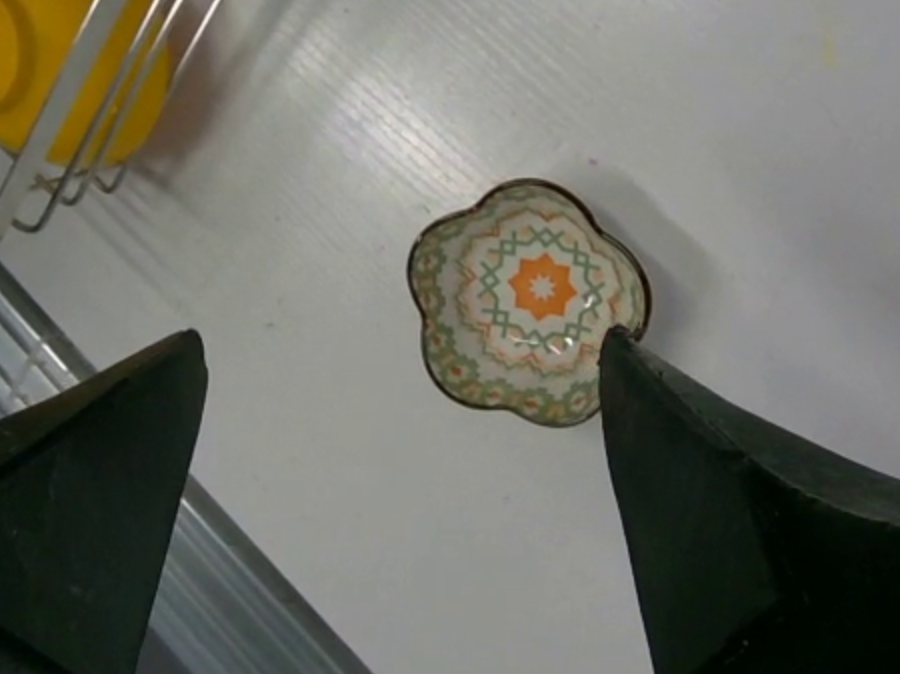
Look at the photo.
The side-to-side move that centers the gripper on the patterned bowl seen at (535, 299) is five centimetres right.
